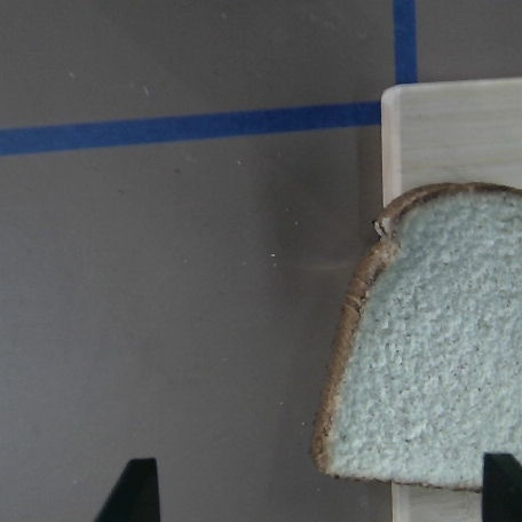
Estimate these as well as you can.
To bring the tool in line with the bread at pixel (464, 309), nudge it right.
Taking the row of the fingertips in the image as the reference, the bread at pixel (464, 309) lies above it.
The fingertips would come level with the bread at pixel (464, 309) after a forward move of 6.9 cm.
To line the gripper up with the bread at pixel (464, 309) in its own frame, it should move 6.7 cm right and 3.8 cm up.
